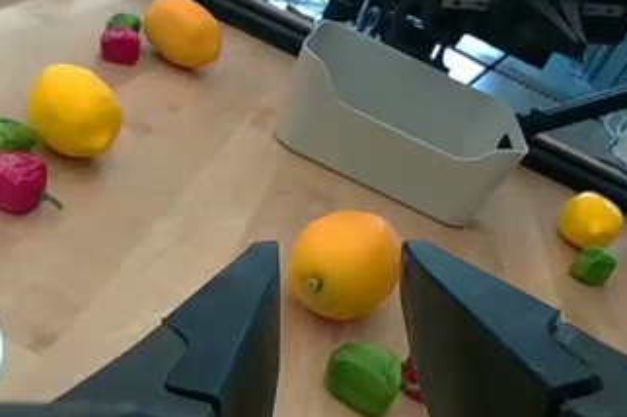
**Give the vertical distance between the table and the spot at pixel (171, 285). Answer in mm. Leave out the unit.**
0

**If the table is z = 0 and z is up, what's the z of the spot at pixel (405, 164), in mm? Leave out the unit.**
34

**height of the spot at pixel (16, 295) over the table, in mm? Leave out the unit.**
0

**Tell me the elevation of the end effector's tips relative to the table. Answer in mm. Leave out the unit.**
151

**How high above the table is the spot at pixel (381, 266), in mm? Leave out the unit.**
42

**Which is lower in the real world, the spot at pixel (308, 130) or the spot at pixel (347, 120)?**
spot at pixel (308, 130)

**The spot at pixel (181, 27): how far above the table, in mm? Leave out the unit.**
37

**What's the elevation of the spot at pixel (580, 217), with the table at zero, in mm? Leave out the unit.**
29

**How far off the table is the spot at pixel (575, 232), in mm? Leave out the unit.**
16

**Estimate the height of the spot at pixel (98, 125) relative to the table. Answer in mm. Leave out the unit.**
29

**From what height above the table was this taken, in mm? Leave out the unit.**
212

